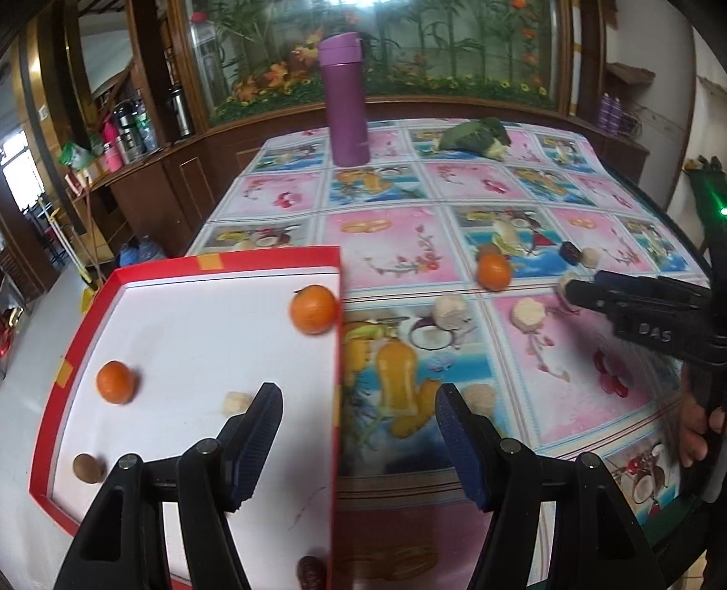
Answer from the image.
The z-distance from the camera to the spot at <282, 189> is 40.8 cm.
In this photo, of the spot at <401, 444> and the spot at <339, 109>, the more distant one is the spot at <339, 109>.
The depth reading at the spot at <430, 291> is 24.2 cm.
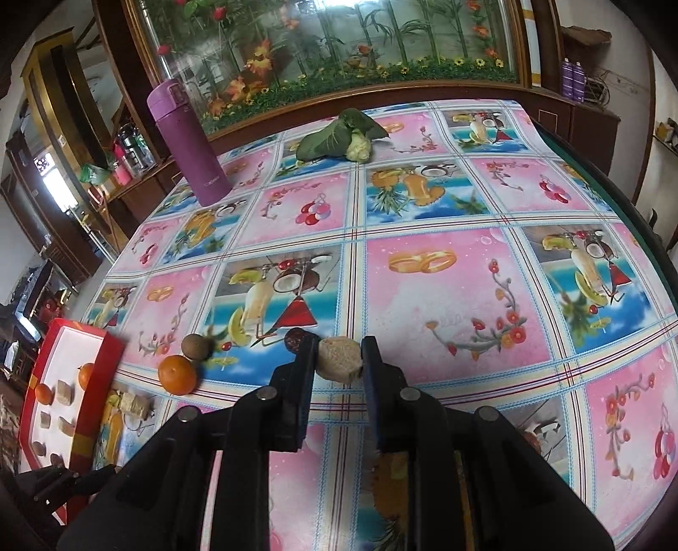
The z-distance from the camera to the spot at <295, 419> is 7.2 cm.
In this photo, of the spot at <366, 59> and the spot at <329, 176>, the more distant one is the spot at <366, 59>.
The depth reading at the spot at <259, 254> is 25.6 cm.
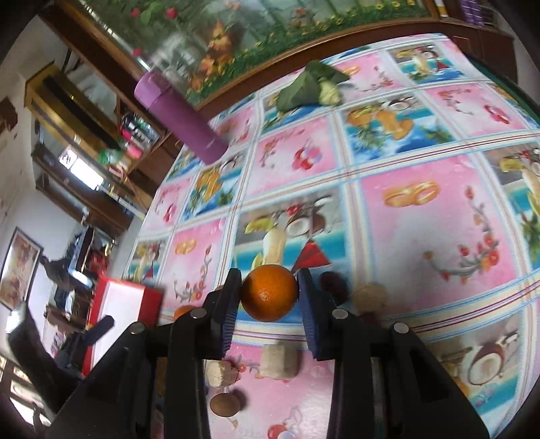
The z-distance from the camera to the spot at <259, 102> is 40.7 cm.
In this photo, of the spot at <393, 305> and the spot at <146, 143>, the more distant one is the spot at <146, 143>.
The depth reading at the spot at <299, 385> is 11.8 cm.
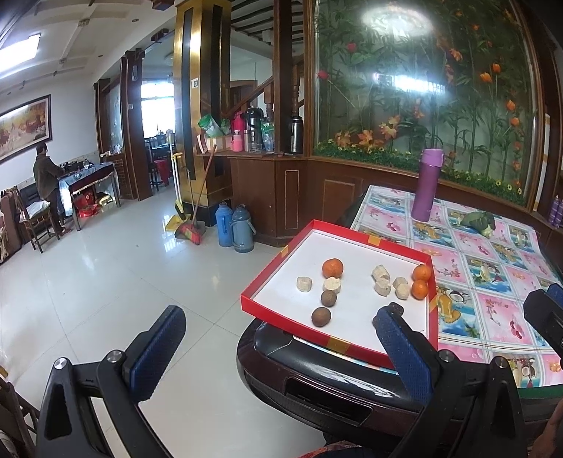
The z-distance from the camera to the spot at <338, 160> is 153.4 cm.
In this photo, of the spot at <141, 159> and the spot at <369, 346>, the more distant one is the spot at <141, 159>.
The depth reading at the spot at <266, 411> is 74.6 cm.
